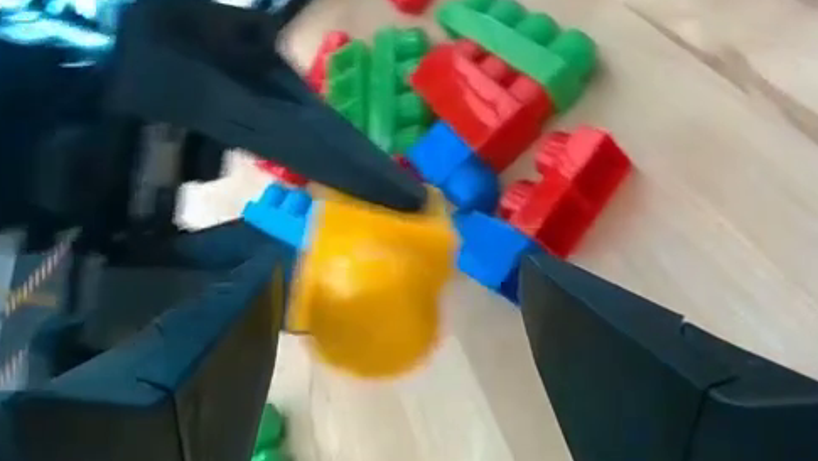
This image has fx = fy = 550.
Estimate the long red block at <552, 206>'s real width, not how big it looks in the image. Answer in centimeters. It's about 4.2 cm across.
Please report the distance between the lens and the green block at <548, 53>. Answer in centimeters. Around 31.5 cm.
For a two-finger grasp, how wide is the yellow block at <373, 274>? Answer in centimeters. About 2.9 cm, judging by the image.
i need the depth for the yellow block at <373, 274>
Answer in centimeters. Roughly 10.5 cm.
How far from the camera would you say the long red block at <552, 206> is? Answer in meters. Roughly 0.268 m from the viewpoint.
